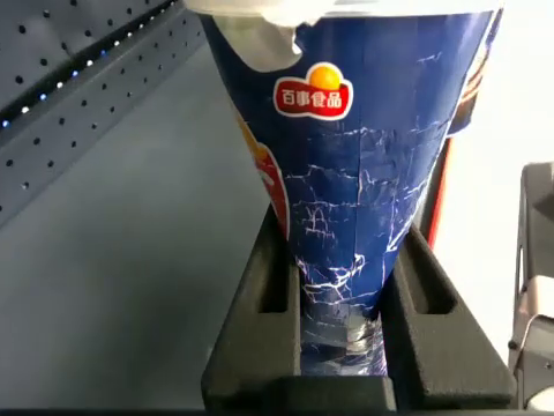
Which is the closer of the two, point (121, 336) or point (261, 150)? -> point (261, 150)
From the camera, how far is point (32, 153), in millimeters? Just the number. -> 303
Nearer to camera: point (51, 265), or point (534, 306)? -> point (51, 265)
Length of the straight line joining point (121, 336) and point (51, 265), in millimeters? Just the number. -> 81
